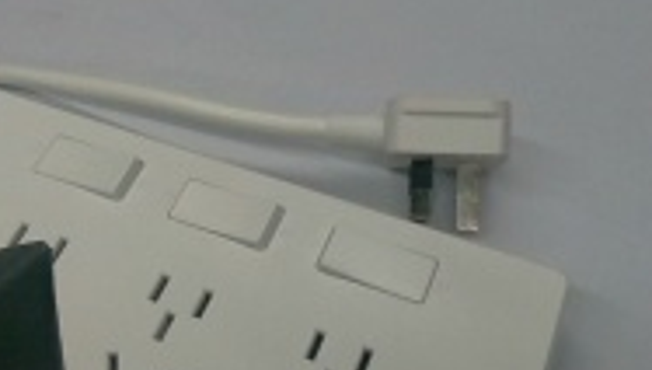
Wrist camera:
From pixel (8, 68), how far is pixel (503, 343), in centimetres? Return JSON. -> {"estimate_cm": 18.8}
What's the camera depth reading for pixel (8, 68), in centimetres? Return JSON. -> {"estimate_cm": 26.2}
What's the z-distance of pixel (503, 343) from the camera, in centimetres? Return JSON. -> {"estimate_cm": 18.5}
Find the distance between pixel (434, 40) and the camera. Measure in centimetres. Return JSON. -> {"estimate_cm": 27.4}
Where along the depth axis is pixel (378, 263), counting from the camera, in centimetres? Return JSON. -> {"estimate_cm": 19.8}
